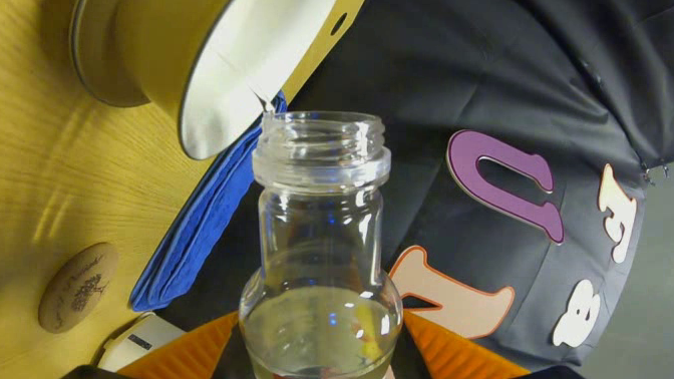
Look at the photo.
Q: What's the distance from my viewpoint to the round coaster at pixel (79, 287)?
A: Close to 16.4cm.
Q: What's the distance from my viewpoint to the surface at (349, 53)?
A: Close to 67.5cm.
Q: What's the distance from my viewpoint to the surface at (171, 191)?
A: Close to 28.3cm.
